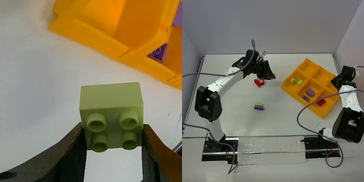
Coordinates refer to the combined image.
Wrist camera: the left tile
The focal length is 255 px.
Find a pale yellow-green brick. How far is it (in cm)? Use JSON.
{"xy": [112, 116], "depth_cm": 12.3}
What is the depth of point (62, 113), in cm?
33.8
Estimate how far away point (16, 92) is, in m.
0.29
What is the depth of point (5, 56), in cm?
27.1
